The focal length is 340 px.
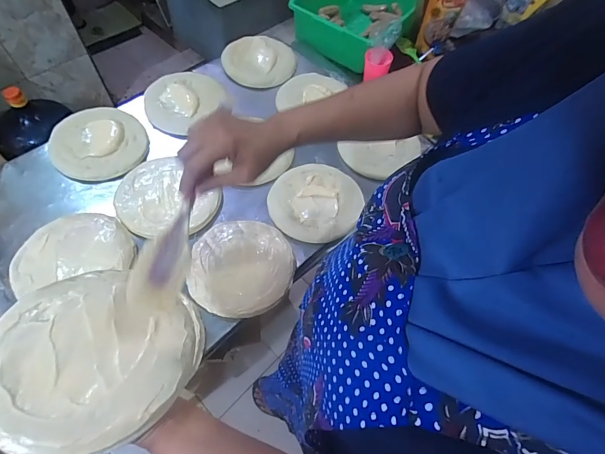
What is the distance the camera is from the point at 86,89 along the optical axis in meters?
1.58

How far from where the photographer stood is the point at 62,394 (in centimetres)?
32.5

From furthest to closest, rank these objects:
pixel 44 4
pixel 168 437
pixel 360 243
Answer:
pixel 44 4 → pixel 168 437 → pixel 360 243

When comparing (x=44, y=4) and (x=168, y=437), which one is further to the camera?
(x=44, y=4)

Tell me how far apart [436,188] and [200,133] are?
0.26m

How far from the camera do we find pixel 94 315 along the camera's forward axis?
37.5 centimetres

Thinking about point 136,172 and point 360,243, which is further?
point 136,172

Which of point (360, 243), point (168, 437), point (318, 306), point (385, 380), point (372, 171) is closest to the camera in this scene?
point (385, 380)

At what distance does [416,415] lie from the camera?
185mm

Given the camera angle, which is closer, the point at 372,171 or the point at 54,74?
the point at 372,171

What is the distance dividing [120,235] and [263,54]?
0.63 metres

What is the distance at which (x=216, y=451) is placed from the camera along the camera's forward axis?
0.35 metres

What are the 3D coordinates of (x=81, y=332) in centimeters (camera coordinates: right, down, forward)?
(-23.4, 11.2, 36.2)

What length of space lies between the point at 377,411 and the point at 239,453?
21.3cm

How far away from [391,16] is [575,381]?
1438mm

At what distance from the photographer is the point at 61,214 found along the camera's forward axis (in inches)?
27.58

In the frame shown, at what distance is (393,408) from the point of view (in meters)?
0.20

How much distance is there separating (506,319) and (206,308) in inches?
21.02

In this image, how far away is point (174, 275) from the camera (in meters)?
0.37

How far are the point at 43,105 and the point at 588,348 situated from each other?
69.02 inches

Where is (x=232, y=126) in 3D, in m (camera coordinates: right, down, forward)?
(-0.079, -0.113, 0.382)

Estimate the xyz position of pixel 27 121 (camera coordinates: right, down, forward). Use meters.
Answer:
(-1.038, -0.397, 1.287)

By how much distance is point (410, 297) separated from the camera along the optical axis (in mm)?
222
